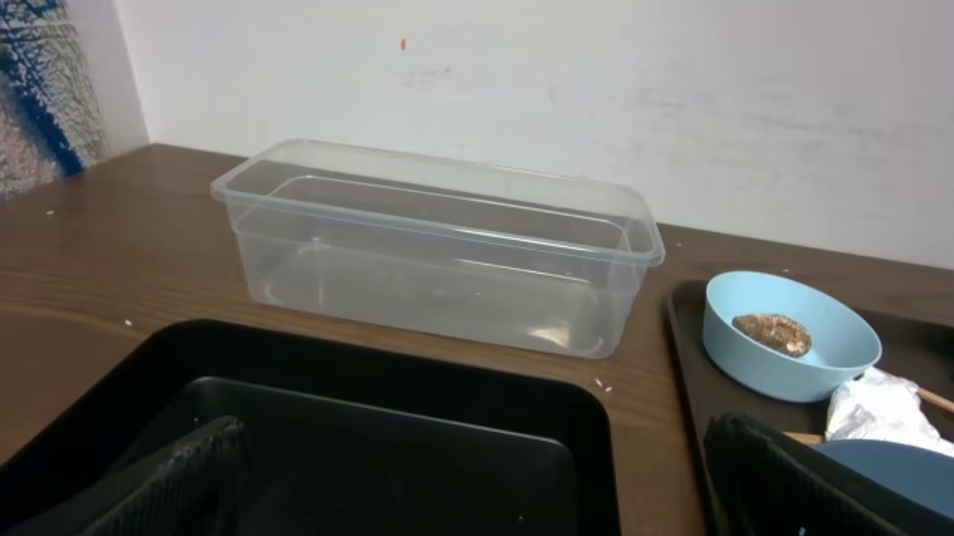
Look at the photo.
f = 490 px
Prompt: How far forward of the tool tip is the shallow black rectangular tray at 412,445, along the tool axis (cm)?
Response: 13.8 cm more.

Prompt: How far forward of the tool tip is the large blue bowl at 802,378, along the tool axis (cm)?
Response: 18.5 cm more.

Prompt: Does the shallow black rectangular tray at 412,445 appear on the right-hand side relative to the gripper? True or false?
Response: False.

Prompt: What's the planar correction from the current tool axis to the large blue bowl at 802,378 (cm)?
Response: Aligning the claw with the large blue bowl at 802,378 in the tool frame takes 21.5 cm right and 13.4 cm down.

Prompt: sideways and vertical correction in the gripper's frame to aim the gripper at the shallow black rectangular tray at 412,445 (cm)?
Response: The gripper should go 4.0 cm left and 14.6 cm down.

